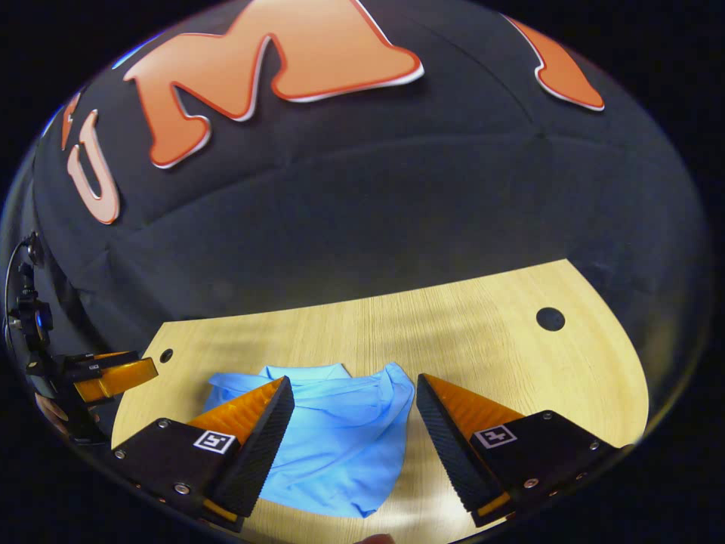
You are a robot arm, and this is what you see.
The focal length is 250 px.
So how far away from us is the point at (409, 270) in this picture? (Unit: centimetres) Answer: 39.2
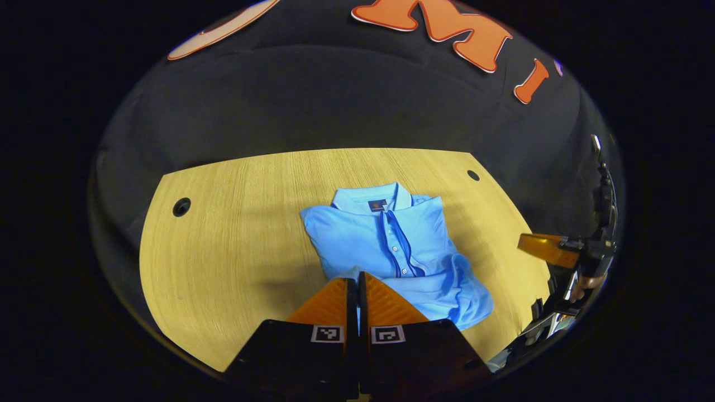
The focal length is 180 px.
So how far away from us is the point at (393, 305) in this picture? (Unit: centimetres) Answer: 9.4
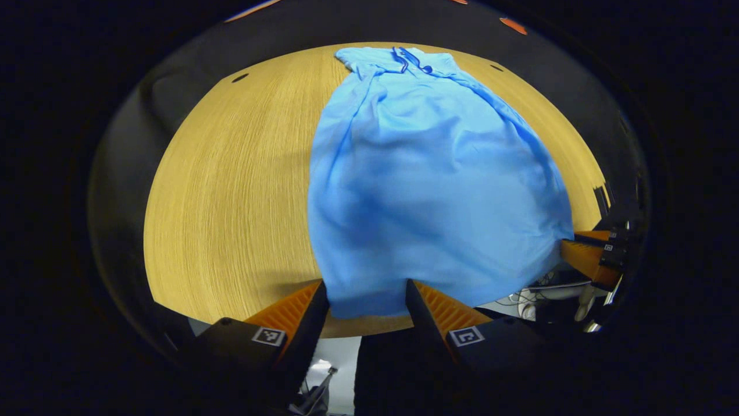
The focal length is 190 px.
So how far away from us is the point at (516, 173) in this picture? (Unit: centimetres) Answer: 17.1
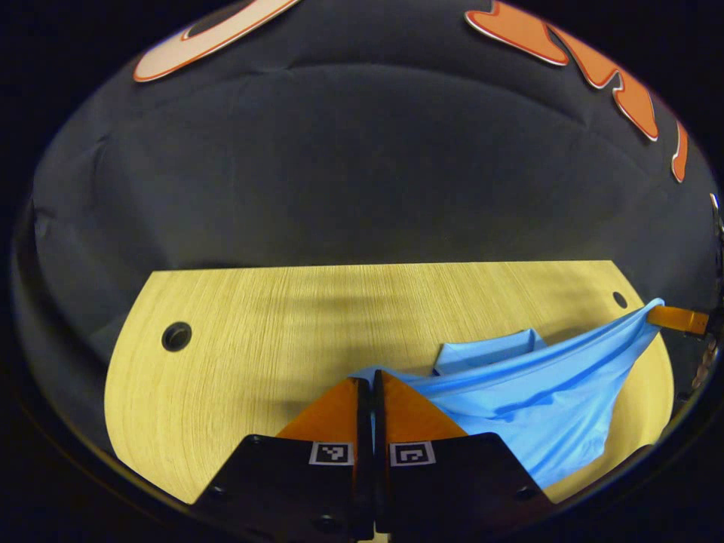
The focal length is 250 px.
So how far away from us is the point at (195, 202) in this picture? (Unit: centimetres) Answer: 24.3
